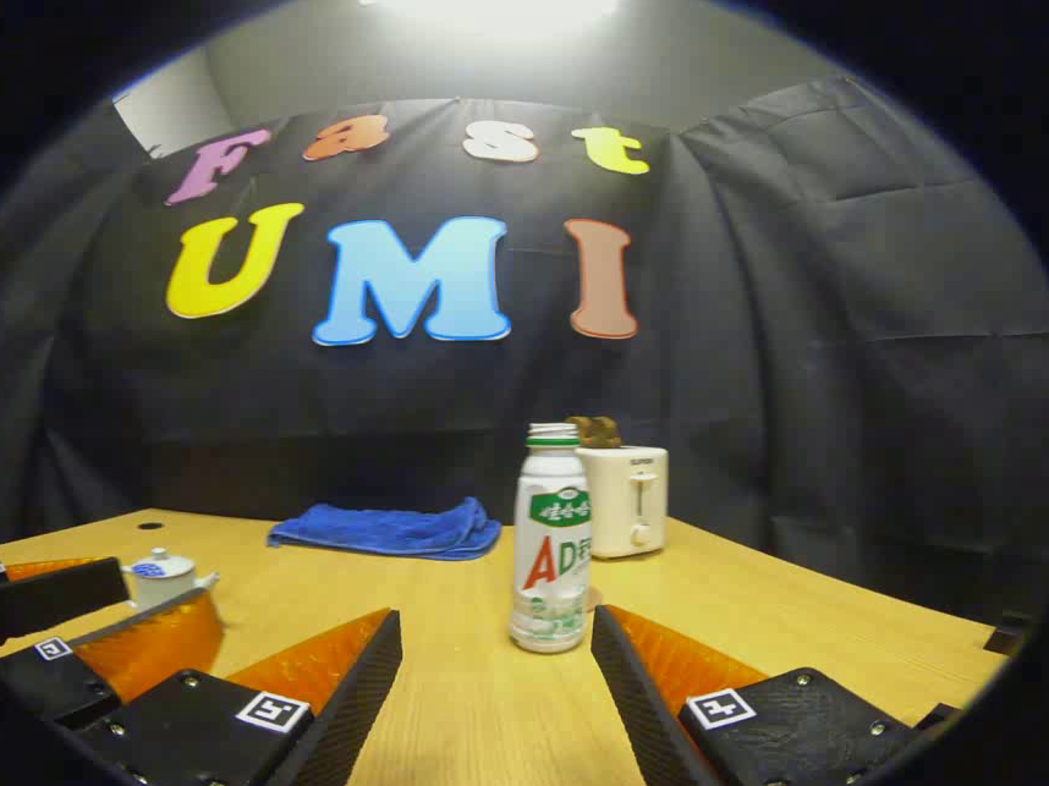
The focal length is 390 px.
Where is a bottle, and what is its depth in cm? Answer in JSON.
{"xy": [550, 518], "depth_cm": 25.5}
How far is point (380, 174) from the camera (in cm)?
61.4
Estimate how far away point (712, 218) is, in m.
0.697
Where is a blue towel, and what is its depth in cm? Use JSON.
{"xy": [404, 533], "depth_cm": 52.5}
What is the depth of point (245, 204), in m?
0.565
